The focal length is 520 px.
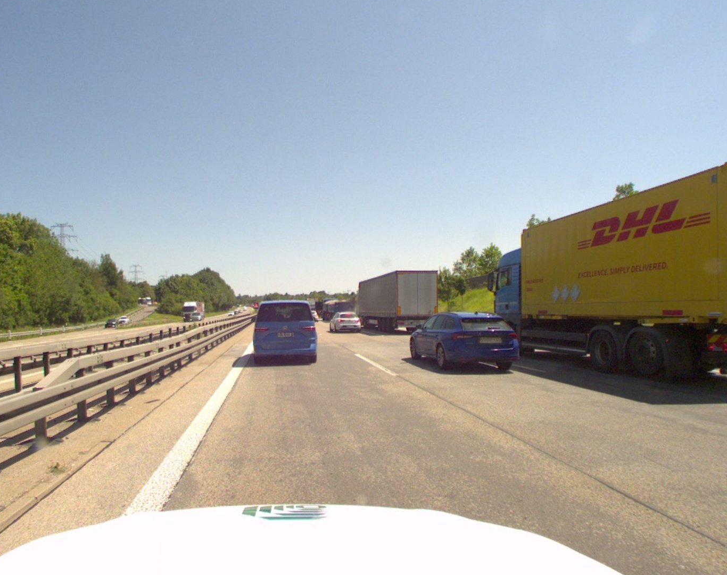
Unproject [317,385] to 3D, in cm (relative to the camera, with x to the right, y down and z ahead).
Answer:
(-101, 199, 1051)

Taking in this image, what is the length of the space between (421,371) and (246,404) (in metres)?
5.87

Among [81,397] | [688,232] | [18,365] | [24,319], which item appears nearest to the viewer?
[81,397]

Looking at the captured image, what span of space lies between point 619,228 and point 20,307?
219ft

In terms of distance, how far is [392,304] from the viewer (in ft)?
110

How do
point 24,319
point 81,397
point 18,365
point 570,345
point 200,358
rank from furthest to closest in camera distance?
point 24,319 → point 200,358 → point 570,345 → point 18,365 → point 81,397

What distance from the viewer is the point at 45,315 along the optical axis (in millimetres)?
69456

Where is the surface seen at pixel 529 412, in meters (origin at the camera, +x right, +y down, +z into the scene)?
(2.28, 1.79, 7.85)

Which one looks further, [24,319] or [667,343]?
[24,319]

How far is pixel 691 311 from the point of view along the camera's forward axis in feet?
35.2

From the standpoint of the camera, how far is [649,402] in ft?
29.2

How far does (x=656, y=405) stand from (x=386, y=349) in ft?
38.6

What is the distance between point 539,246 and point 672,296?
5252 millimetres

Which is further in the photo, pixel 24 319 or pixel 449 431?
pixel 24 319

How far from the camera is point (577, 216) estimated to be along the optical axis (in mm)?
14355

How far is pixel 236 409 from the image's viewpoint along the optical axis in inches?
309

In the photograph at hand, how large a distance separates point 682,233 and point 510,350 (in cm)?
387

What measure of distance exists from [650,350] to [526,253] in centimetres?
569

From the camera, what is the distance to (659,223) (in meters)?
11.6

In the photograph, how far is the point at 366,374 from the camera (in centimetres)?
1237

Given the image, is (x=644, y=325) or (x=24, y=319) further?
(x=24, y=319)

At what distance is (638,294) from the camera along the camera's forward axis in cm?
1214

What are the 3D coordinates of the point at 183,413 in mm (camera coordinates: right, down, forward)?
(-2776, 1909, 7458)
